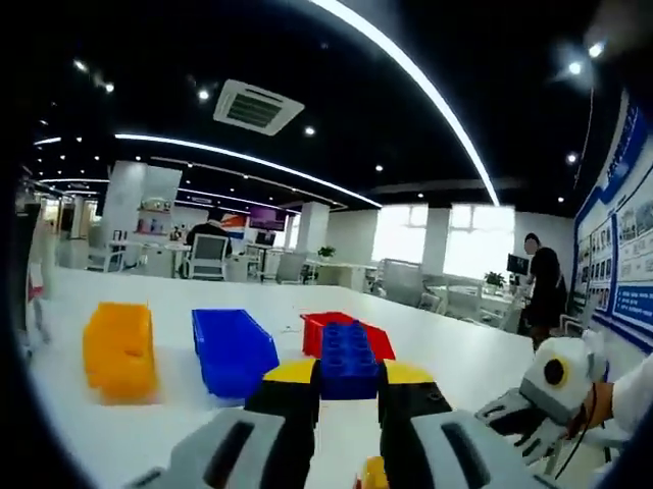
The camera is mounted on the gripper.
The blue block at pixel <350, 359> is at a depth of 0.11 m.
Going straight from the blue block at pixel <350, 359> to the point at <449, 203> covers 5.29 m.
Along the camera's viewing axis, the point at <450, 262> is 4.47 m out.
The camera sees the point at <449, 203> at a depth of 4.51 m.
The camera sees the point at <370, 203> at a depth of 5.43 m.
In camera coordinates, the point at <203, 117> has a depth of 2.12 m.
